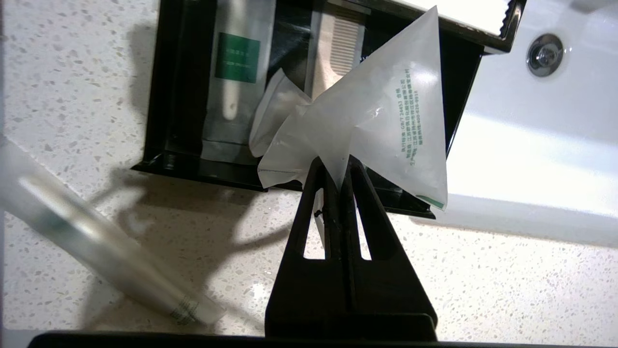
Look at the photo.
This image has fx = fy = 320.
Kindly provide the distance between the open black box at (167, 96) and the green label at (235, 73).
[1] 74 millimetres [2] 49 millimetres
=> [2]
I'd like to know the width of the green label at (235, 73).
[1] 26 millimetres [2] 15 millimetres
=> [1]
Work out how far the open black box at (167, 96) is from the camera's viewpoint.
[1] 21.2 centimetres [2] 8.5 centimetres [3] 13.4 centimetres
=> [1]
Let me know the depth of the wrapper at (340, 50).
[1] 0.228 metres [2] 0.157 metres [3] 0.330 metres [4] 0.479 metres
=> [1]
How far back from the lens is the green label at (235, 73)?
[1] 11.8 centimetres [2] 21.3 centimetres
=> [2]
